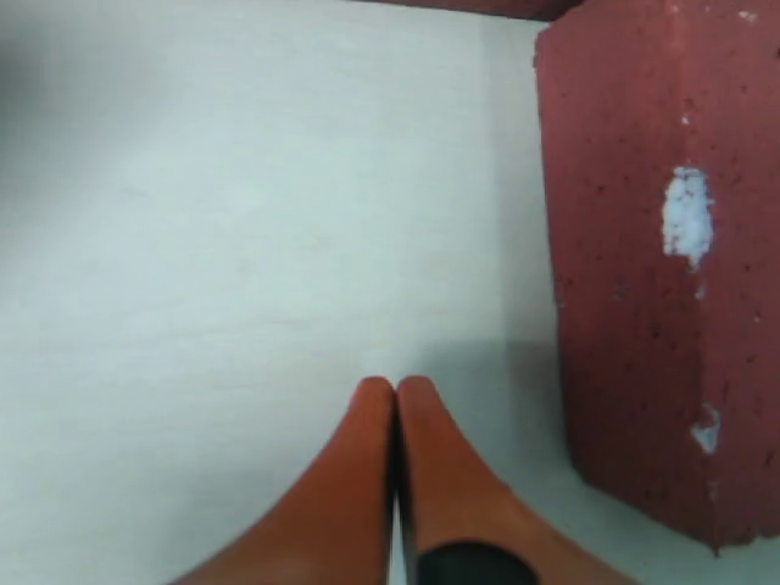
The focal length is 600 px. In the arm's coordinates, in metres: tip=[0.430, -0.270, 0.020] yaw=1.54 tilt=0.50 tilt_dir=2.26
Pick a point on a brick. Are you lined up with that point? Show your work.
Brick: at (656, 88)
Spot straight below the gripper: (357, 396)
Gap right in the picture ≈ 0.046 m
Gap up in the picture ≈ 0.065 m
Picture right, in the arm's axes = (cos(yaw), sin(yaw)) = (cos(1.54), sin(1.54)) = (0.031, 1.000)
Picture up, in the arm's axes = (-sin(yaw), cos(yaw)) = (-1.000, 0.031)
Move = gap right · picture right + gap up · picture up = 0.046 · (0.031, 1.000) + 0.065 · (-1.000, 0.031) = (-0.064, 0.048) m
Target = tip + move = (0.430, -0.270) + (-0.064, 0.048) = (0.366, -0.222) m
Length of the move = √((-0.064)² + 0.048²) = 0.080 m
Lined up (within 0.02 m)? 0.080 ≥ 0.02, so no
